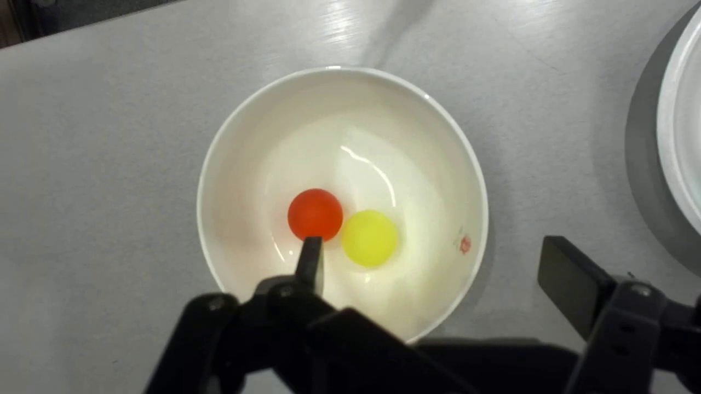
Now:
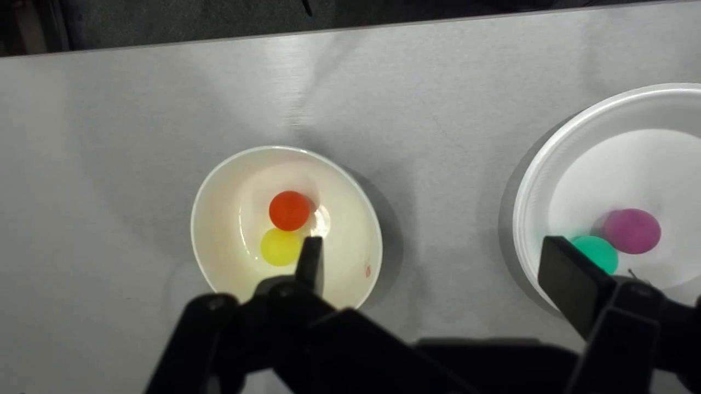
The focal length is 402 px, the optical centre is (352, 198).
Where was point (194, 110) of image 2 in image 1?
[195, 82]
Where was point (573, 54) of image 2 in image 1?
out of view
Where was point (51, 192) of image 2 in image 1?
[15, 222]
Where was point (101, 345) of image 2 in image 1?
out of view
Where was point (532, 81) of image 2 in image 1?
out of view
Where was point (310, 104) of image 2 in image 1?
[345, 48]
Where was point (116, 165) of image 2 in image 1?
[98, 172]
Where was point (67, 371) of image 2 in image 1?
out of view
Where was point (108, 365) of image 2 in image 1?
out of view
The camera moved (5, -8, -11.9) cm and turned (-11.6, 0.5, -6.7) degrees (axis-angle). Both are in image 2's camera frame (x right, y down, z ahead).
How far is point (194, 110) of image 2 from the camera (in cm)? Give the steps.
Same point in image 1: (195, 82)
Lens distortion: small
Without the rotation = (195, 82) rotated by (11.6, -0.5, 6.7) degrees = (198, -34)
Parallax in y = -34 - 110 = -144 px
Pixels from centre = -34 - 198 = -232 px
Depth = (focal length * move down - pixels from centre * move ahead) / parallax = (402 * (-8) - (-232) * (-11.9)) / (-144) = (-3216 - 2760.8) / (-144) = -5976.8 / (-144) = 41.5 cm
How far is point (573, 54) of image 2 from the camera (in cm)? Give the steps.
Same point in image 1: out of view, so can't triangulate
Depth ~ 34.0 cm
